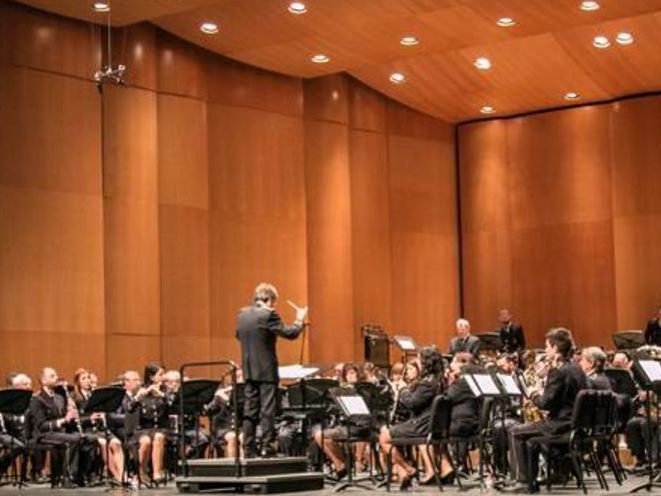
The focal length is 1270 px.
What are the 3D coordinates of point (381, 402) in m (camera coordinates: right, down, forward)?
(0.54, 1.64, 13.55)

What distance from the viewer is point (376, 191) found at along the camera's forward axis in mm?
22519

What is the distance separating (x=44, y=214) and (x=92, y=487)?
4.53 metres

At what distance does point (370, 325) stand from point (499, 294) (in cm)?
316

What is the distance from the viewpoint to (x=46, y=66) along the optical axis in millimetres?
17405

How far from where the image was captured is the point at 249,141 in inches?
796

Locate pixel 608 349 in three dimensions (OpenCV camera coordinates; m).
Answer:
(4.91, 1.79, 22.39)

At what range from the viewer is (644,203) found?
22131mm

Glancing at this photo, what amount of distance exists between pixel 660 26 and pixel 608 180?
4470 millimetres

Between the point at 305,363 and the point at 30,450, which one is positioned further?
the point at 305,363

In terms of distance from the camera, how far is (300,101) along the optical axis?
21157mm

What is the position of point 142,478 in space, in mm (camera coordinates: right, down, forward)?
(-2134, 2619, 14537)

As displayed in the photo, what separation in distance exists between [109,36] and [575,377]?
31.7 ft

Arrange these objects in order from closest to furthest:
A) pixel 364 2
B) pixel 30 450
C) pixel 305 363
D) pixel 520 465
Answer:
pixel 520 465
pixel 30 450
pixel 364 2
pixel 305 363

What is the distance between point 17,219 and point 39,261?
0.62 m

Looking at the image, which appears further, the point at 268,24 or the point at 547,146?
the point at 547,146

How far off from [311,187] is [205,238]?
264cm

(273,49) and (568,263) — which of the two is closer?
(273,49)

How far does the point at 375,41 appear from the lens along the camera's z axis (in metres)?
19.2

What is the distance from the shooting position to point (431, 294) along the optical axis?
23433mm

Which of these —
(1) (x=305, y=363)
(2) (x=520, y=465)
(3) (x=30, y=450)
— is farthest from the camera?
(1) (x=305, y=363)

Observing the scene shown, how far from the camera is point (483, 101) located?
2279 centimetres

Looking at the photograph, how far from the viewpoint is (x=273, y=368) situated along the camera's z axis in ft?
37.9
